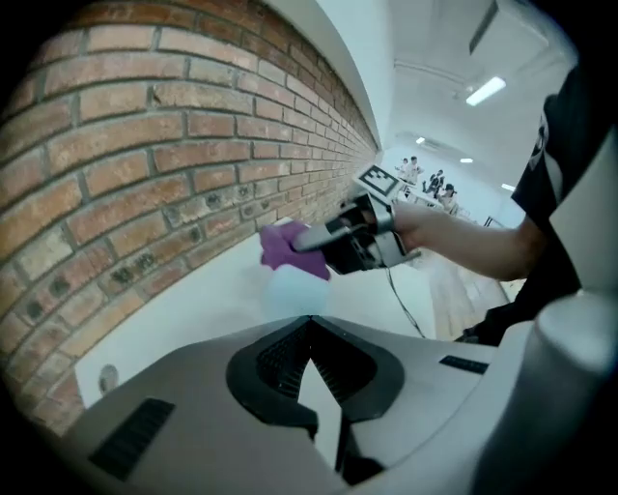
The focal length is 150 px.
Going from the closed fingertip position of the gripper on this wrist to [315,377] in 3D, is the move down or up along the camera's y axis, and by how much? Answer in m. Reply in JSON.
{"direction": "down", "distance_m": 0.171}

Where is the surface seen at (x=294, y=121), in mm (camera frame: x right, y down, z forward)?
(-42, -446, 428)

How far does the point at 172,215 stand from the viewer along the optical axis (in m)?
0.230

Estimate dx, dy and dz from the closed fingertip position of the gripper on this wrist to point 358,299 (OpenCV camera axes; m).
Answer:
(0.122, 0.080, 0.234)

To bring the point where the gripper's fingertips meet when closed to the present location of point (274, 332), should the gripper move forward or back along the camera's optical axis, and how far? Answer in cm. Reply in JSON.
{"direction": "back", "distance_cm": 3.0}

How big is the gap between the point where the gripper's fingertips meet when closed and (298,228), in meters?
0.134

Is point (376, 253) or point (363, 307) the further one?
point (363, 307)

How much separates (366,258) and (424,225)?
101mm

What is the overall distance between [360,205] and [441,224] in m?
0.124

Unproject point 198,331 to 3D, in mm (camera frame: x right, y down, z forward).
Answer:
(-210, 165, 221)

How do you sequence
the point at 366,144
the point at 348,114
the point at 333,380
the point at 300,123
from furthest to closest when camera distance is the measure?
the point at 366,144 → the point at 348,114 → the point at 300,123 → the point at 333,380

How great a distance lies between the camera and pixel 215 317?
25.3 centimetres

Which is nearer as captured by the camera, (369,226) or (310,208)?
(369,226)

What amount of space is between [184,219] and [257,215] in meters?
0.236

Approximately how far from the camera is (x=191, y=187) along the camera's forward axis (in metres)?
0.246

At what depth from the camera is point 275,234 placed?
0.677 feet

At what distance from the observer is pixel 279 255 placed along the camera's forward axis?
7.89 inches

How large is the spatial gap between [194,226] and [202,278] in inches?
5.01

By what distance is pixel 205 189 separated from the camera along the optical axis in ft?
0.910

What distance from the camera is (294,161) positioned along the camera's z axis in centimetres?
53.0

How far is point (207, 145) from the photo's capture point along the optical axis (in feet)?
0.770

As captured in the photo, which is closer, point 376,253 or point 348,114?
point 376,253

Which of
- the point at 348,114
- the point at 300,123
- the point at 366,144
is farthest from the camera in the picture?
the point at 366,144

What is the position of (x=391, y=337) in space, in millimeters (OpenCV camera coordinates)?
(47, 51, 67)

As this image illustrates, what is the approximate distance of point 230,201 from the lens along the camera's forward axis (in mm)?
353

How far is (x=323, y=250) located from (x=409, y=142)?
4848 millimetres

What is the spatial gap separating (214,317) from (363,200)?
0.345 m
